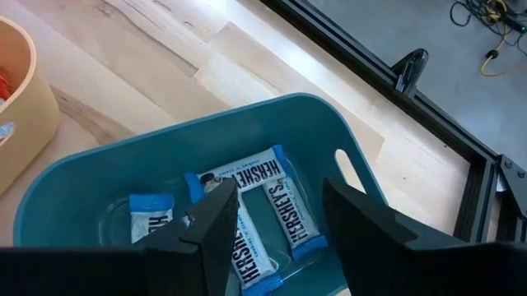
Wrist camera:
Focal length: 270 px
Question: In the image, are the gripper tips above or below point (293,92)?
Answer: Below.

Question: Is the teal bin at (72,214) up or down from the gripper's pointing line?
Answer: Down.

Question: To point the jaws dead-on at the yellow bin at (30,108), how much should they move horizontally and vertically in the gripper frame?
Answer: 15.0 cm to the left, then 2.1 cm up.

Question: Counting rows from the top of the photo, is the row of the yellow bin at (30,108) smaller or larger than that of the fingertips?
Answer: Smaller.

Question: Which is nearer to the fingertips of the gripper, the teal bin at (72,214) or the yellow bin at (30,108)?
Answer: The teal bin.

